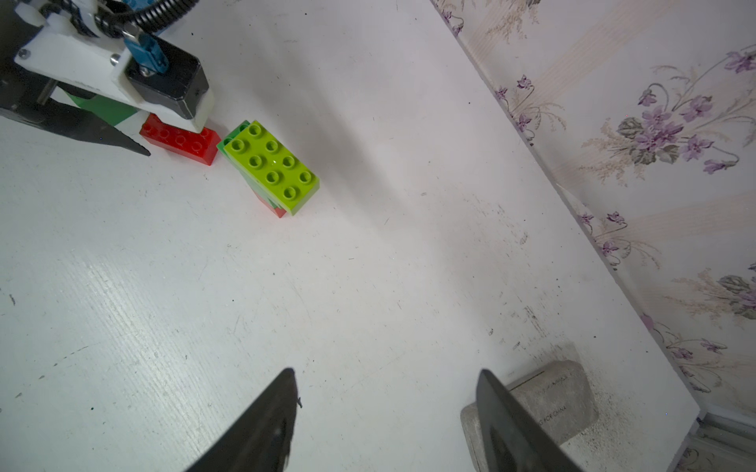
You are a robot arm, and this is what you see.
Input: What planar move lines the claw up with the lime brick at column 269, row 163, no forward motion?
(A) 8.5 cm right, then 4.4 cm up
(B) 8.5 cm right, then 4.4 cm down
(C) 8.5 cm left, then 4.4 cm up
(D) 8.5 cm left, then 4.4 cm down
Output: C
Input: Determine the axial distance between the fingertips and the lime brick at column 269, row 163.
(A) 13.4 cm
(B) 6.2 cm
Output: A
